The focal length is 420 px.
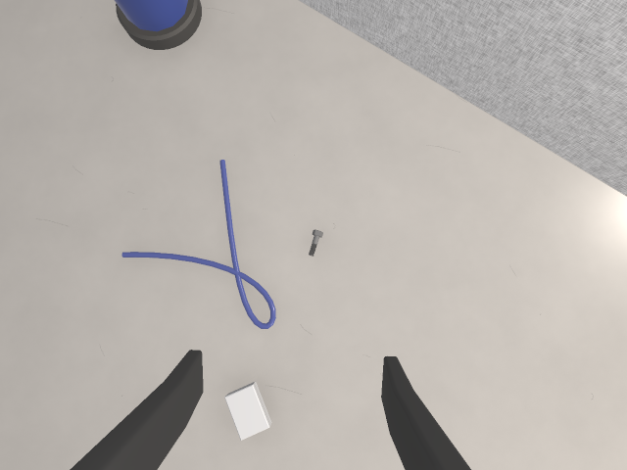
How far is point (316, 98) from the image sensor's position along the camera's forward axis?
450mm

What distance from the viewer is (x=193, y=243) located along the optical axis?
1.402ft

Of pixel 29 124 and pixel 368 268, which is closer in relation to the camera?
pixel 368 268

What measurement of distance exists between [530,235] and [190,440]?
0.390 meters

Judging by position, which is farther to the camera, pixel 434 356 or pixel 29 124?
pixel 29 124

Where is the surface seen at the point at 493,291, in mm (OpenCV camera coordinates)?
(179, 56, 413)

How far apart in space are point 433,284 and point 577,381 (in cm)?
16.2

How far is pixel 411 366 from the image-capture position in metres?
0.403

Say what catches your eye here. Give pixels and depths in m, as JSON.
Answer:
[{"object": "block", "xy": [248, 410], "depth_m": 0.382}, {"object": "bolt", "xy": [314, 241], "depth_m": 0.417}]

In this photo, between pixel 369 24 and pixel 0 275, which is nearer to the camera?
pixel 0 275

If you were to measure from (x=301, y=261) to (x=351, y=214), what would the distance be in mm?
71

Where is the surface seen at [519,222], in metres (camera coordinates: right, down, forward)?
(0.210, -0.012, 0.424)

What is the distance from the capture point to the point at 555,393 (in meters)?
0.397

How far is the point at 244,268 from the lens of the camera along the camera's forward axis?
1.384 ft

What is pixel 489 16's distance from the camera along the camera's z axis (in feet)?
2.302

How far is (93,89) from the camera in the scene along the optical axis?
457mm

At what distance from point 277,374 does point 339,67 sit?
0.330 m

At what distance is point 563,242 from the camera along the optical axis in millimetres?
420
